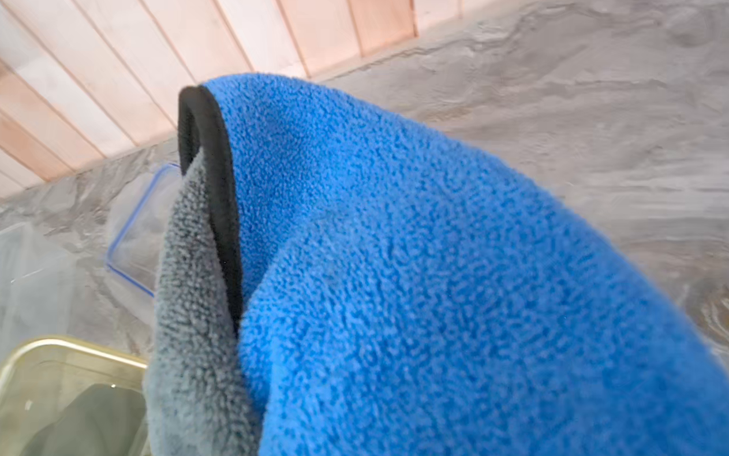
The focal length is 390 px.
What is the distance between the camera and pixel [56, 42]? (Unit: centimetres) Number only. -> 43.2
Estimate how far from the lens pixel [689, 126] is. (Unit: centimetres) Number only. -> 35.3
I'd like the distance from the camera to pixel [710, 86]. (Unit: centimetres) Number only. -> 36.3
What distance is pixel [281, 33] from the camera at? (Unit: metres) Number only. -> 0.477
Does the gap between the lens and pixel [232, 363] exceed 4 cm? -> Yes
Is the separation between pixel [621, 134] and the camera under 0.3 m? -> No
